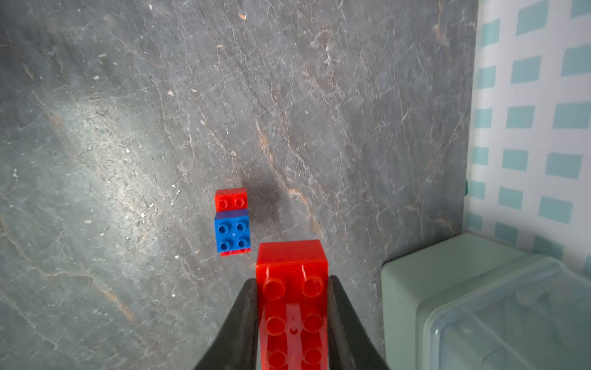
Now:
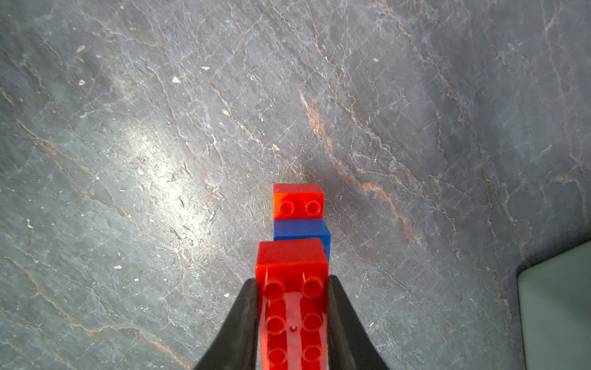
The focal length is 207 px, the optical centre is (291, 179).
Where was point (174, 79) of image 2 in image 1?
[169, 92]
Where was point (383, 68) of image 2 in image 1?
[310, 118]
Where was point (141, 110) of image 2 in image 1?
[138, 107]
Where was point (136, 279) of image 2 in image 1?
[101, 234]
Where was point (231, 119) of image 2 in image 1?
[205, 128]
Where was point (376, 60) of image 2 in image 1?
[306, 113]
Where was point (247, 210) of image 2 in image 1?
[205, 193]
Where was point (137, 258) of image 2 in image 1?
[107, 216]
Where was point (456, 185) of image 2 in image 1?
[348, 200]
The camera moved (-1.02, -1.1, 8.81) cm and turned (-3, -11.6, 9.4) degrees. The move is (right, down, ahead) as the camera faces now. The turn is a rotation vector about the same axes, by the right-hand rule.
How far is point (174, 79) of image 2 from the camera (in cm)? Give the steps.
Same point in image 1: (169, 92)
Lens distortion: small, but non-square pixels can throw off triangulation
Depth by eye ≈ 15.7 cm
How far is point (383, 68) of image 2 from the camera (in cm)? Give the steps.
Same point in image 1: (310, 118)
Lens distortion: small, but non-square pixels can throw off triangulation
Depth by eye ≈ 16.9 cm
